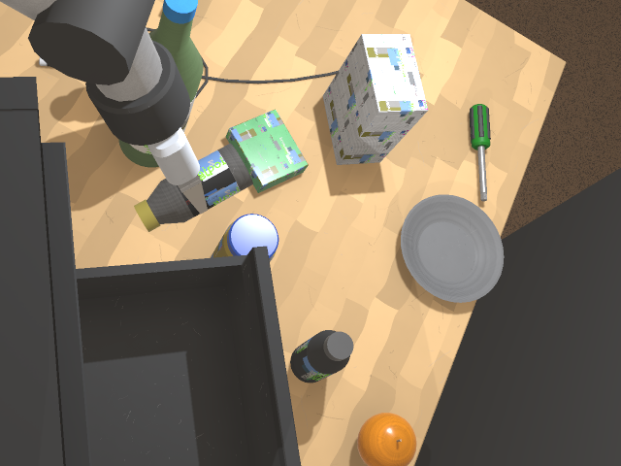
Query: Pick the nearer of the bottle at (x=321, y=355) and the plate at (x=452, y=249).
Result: Pretty sure it's the bottle.
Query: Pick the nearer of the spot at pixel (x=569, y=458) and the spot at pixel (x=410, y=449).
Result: Pretty sure it's the spot at pixel (x=410, y=449).
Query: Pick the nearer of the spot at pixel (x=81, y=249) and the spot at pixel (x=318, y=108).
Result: Pretty sure it's the spot at pixel (x=81, y=249).
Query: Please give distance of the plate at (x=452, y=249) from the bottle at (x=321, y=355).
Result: They're about 0.289 meters apart.
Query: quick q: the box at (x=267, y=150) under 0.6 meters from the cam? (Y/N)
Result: N.
